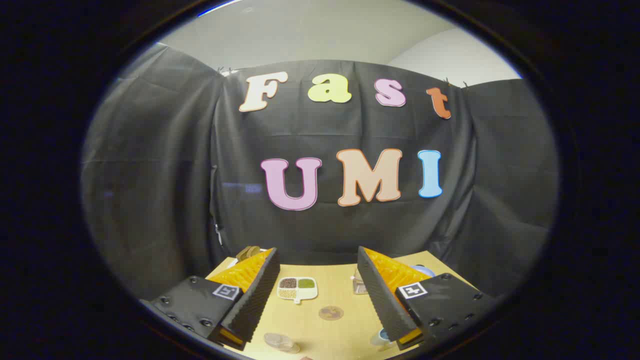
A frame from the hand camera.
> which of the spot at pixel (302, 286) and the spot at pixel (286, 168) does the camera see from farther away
The spot at pixel (286, 168)
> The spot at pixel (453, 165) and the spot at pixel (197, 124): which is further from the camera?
The spot at pixel (453, 165)
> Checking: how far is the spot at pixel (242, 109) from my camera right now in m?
0.772 meters
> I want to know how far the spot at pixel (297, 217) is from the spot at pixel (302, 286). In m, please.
0.411 meters
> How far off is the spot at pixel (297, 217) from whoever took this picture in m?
0.838 meters
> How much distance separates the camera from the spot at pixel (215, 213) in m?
0.794 meters
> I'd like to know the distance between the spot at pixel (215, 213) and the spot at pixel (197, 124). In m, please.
0.606 meters
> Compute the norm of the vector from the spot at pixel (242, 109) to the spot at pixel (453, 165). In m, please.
1.374 meters
